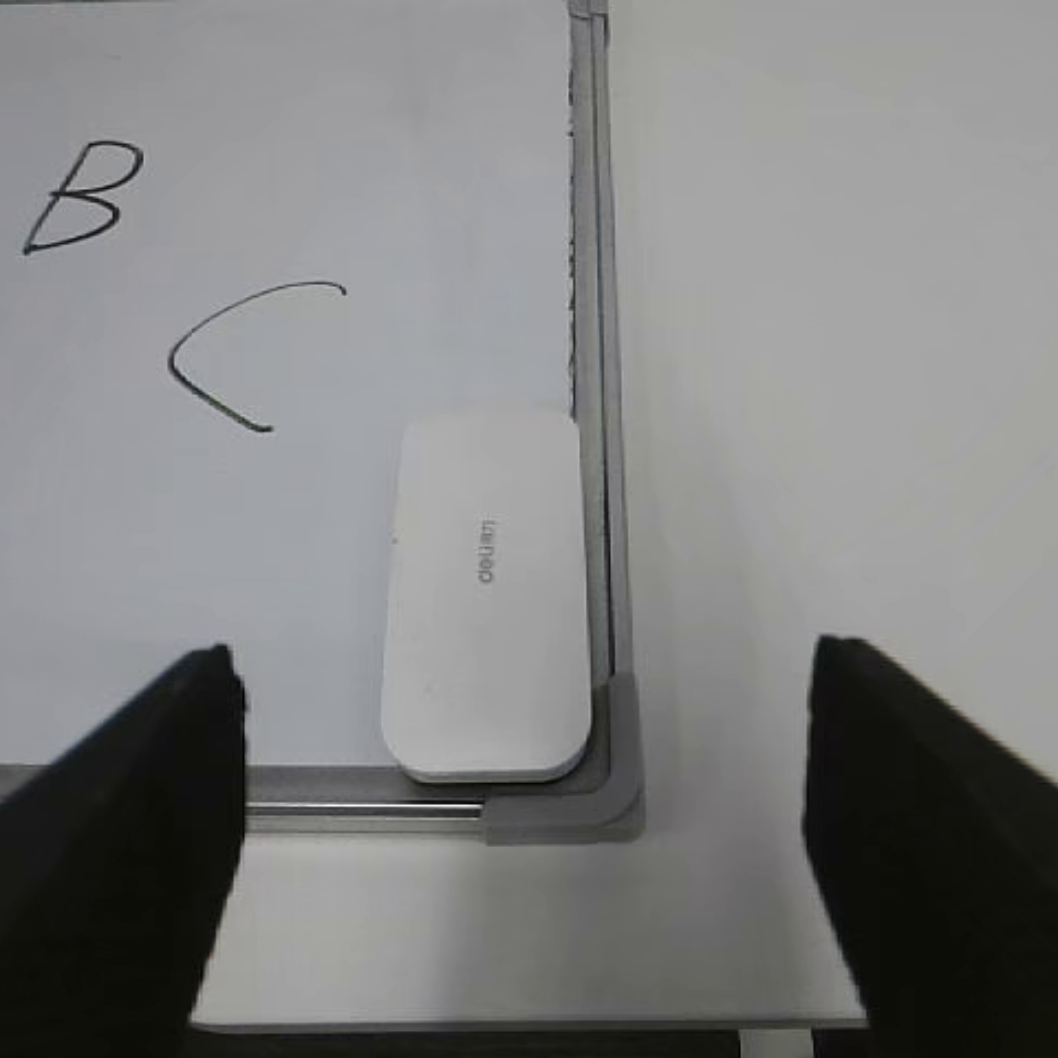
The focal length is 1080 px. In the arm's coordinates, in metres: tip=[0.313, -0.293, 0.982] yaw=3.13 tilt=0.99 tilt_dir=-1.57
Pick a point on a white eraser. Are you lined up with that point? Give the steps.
White eraser: pixel (486, 598)
Spot straight below the gripper: (519, 993)
Error right in the picture ≈ -0.009 m
Error up in the picture ≈ 0.107 m
Picture right, in the arm's axes = (cos(yaw), sin(yaw)) = (cos(3.13), sin(3.13)) = (-1.000, 0.012)
Picture up, in the arm's axes = (-sin(yaw), cos(yaw)) = (-0.012, -1.000)
Move = error right * picture right + error up * picture up = -0.009 * (-1.000, 0.012) + 0.107 * (-0.012, -1.000) = (0.008, -0.107) m
Target = tip + move = (0.313, -0.293) + (0.008, -0.107) = (0.321, -0.400) m
Length of the move = sqrt(0.008^2 + (-0.107)^2) = 0.107 m
Lined up (within 0.02 m)? 0.107 >= 0.02, so no
